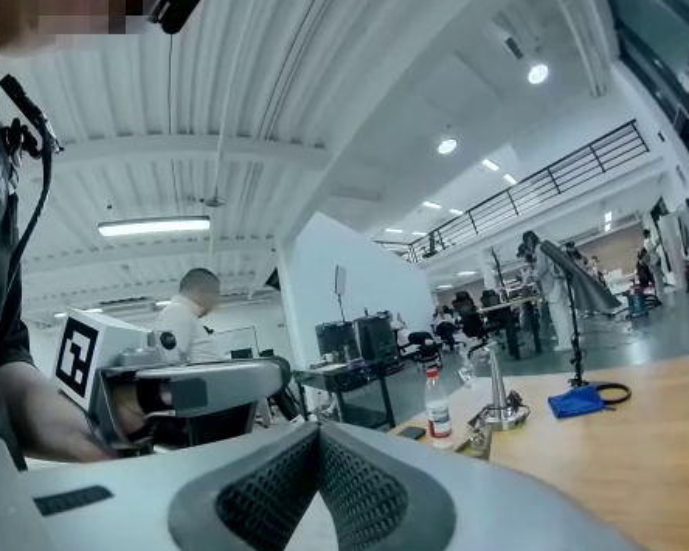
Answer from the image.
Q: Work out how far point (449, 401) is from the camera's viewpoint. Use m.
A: ~0.853 m.
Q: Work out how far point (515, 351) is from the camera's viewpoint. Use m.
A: ~2.625 m.
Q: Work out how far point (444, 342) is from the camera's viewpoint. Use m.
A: ~3.898 m.
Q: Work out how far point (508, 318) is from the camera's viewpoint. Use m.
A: ~2.825 m.
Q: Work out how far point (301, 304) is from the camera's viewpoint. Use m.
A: ~3.451 m.
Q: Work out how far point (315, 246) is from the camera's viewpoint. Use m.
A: ~3.864 m.
